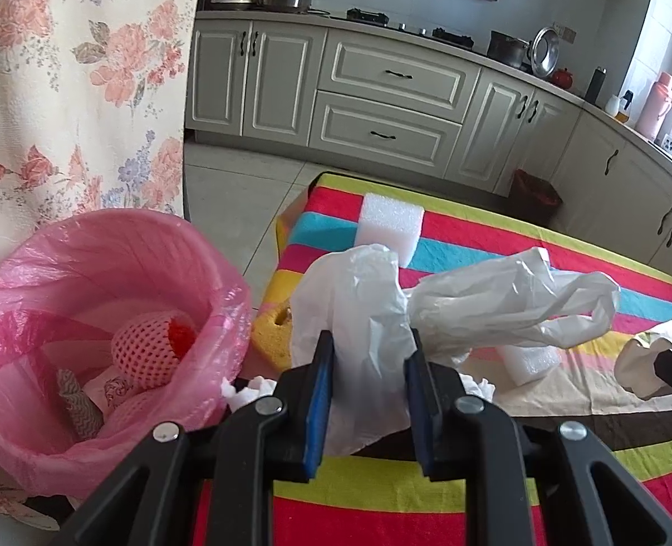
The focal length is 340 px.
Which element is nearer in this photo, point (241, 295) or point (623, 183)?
point (241, 295)

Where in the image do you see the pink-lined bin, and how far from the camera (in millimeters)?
(93, 281), 300 millimeters

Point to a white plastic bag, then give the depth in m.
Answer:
[483,298], 0.127 m

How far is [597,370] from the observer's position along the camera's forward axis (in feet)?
0.99

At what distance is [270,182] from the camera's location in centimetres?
163.1

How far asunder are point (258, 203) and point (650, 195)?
1614mm

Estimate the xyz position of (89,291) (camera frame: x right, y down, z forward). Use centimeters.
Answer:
(-26.8, 2.3, 30.2)

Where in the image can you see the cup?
[650,359]

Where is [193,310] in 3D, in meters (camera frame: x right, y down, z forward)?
(-0.144, 0.038, 0.325)

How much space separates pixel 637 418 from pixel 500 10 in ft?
7.05

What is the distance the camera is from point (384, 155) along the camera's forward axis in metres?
1.68

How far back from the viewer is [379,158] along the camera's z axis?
67.07 inches

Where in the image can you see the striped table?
(427, 520)

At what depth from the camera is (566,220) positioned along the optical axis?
1.39 m

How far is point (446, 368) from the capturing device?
98 millimetres

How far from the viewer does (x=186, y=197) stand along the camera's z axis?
657 millimetres

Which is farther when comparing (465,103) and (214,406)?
(465,103)

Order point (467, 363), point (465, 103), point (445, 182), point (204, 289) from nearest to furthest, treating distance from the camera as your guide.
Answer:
point (204, 289) → point (467, 363) → point (465, 103) → point (445, 182)

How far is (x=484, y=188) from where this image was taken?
66.89 inches

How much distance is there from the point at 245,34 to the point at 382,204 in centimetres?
154.0

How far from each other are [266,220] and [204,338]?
50.41 inches
